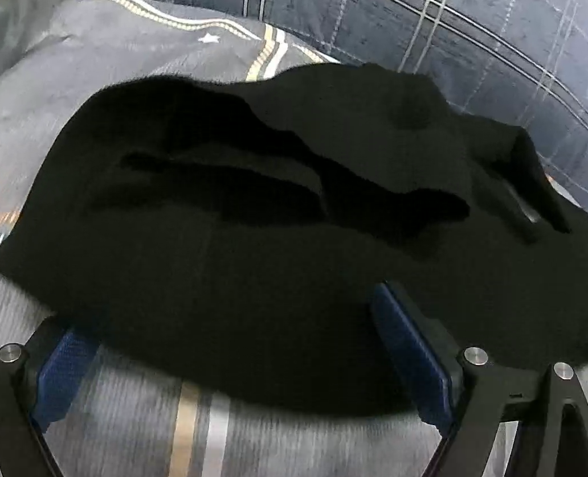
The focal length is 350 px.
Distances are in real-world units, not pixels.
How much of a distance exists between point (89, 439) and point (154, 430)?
0.023m

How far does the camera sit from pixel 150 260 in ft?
0.354

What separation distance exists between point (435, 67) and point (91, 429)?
36.2cm

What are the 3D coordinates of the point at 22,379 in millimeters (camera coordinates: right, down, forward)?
(-60, 36, 59)

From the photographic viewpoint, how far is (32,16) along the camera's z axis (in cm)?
14.4

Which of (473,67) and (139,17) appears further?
(473,67)

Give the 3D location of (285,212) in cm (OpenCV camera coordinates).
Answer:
(-0.4, -1.1, 14.1)

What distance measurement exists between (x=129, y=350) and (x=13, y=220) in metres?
0.077

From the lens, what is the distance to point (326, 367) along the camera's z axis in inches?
4.67

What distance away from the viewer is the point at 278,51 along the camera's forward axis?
0.756ft

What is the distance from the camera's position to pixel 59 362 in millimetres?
70

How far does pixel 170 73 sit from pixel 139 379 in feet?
0.544

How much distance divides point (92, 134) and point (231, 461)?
0.422ft

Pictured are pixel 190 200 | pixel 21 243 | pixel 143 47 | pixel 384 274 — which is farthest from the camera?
pixel 143 47

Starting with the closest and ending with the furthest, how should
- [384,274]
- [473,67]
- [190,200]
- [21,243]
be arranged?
[21,243], [190,200], [384,274], [473,67]

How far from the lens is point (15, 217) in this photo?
0.110 metres

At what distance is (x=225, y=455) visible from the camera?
0.340 ft

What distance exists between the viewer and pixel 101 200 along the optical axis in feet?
0.352

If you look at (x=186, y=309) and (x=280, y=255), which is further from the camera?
(x=280, y=255)

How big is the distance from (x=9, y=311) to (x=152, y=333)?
58 mm

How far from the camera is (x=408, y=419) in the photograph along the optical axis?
131mm

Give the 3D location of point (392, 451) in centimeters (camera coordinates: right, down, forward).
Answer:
(4.4, 8.9, 12.3)

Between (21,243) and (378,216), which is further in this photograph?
(378,216)
